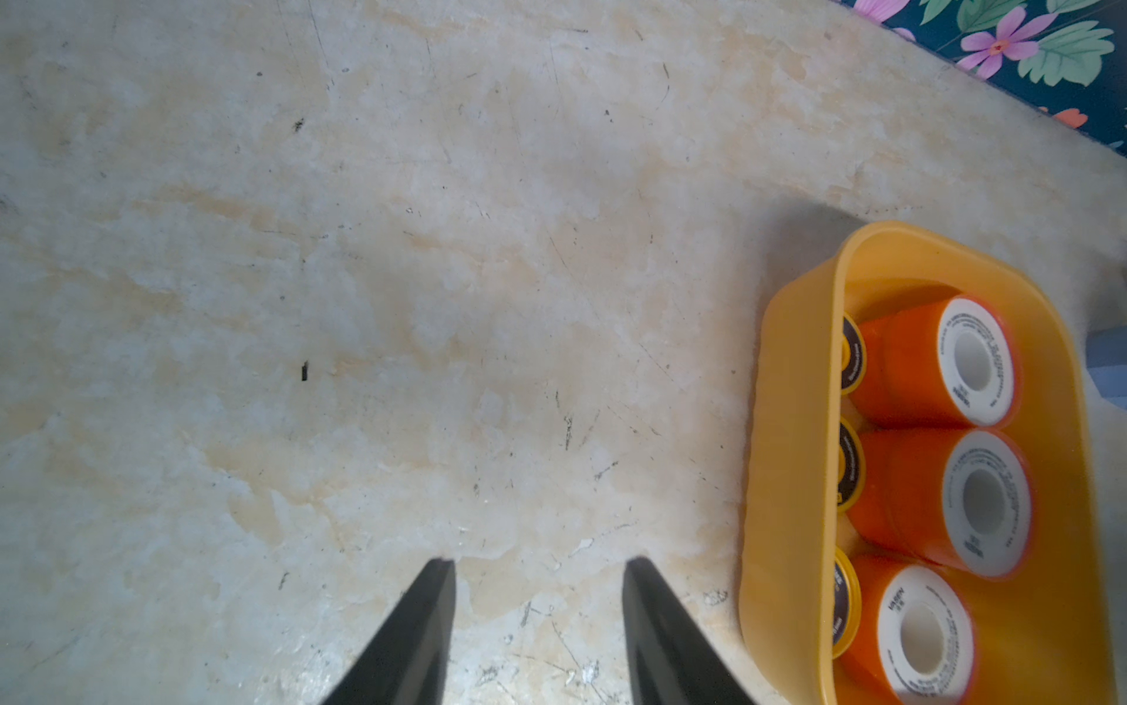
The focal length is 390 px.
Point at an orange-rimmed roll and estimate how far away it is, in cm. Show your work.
Location: (945, 373)
Edges: (934, 303), (935, 426)
Apparent size = √((935 - 934)² + (426 - 303)²) = 123 px
Actual size ≈ 6.4 cm
Depth = focal length × actual size / apparent size = 390 × 6.4 / 123 = 20.3 cm
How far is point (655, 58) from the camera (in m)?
0.281
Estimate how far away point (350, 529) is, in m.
0.185
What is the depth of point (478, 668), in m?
0.185
